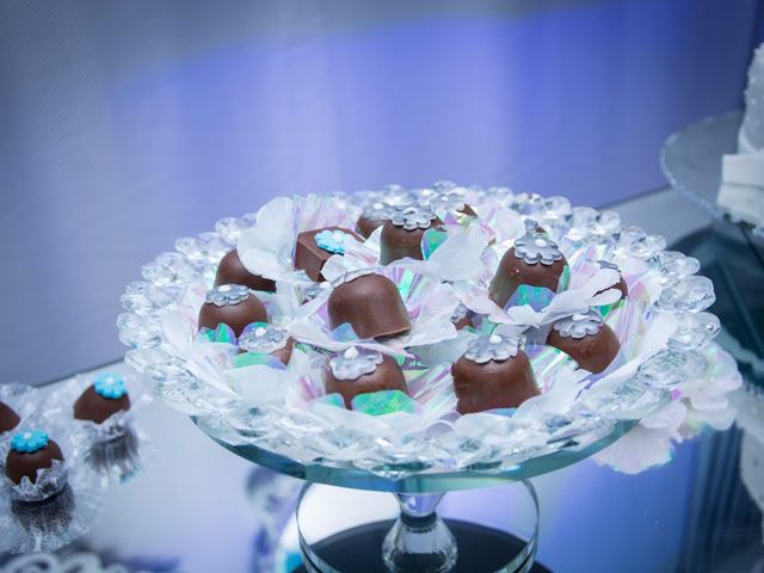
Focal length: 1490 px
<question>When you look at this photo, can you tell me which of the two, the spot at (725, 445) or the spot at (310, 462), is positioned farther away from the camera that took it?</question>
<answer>I'd go with the spot at (725, 445).</answer>
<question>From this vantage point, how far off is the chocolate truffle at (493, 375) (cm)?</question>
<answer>I'd estimate 69.8cm.</answer>
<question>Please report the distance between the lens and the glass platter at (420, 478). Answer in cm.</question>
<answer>It's 67.6cm away.</answer>
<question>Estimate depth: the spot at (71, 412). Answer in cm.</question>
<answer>Around 95.4cm.</answer>
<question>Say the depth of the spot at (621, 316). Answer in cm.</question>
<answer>Maybe 77.6cm.</answer>
